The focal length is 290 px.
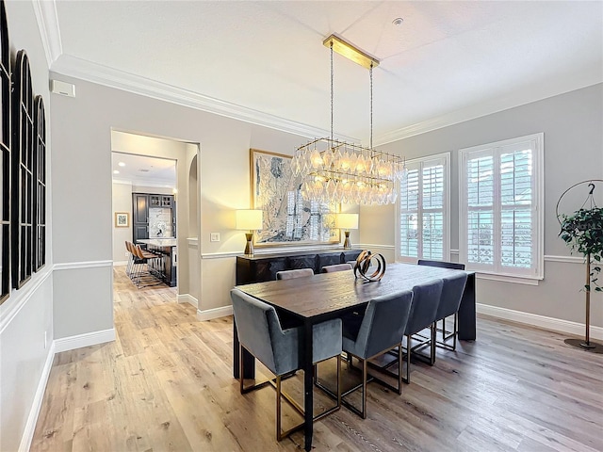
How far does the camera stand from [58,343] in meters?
3.01

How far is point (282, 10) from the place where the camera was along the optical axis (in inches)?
90.0

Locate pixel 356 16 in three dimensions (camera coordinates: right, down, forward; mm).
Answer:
(442, -1680, 2342)

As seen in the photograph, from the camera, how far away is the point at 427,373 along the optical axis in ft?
8.53

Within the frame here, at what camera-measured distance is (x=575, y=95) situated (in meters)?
3.44

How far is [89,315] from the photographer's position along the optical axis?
3.20m

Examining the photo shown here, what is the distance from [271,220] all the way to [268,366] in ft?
10.0

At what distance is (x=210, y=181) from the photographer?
409 centimetres

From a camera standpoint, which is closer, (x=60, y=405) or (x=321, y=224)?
(x=60, y=405)

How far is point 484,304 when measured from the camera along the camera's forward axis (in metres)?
4.22

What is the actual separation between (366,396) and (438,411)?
52 centimetres

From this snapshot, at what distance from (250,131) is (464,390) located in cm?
406

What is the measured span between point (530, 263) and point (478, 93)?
230 centimetres

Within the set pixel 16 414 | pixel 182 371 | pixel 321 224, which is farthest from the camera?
pixel 321 224

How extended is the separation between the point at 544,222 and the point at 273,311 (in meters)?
3.76

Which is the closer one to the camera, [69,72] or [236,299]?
[236,299]

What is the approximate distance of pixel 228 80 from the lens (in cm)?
341

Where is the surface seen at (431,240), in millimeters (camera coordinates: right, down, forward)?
(2145, 242, 4840)

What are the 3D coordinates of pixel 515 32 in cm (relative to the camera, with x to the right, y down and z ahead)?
(187, -169, 254)

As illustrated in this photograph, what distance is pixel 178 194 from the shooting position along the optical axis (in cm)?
501

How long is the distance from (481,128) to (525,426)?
3756 mm

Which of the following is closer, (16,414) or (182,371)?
(16,414)

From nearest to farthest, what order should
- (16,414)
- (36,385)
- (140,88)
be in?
(16,414) < (36,385) < (140,88)
